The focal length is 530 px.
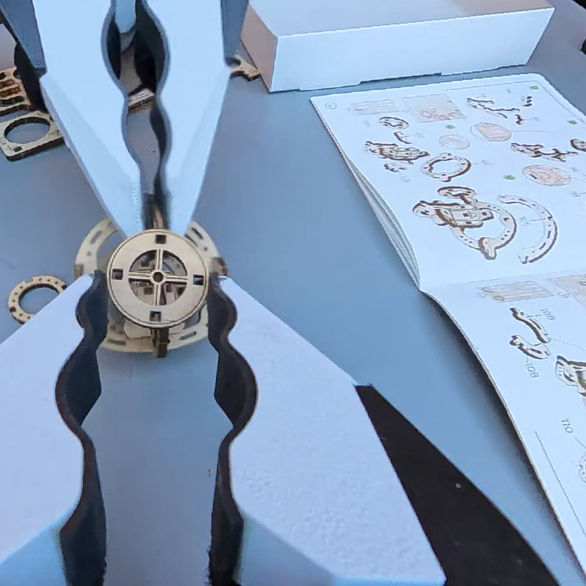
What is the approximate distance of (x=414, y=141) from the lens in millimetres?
312

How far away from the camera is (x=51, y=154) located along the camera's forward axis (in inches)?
10.59

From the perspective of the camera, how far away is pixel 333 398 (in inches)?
3.72

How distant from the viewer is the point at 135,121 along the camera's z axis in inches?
11.79

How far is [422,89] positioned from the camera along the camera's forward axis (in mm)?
351

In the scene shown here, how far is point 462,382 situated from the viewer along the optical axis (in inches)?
8.49

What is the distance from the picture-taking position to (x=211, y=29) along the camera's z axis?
0.176 m

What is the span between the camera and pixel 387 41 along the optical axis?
13.19 inches
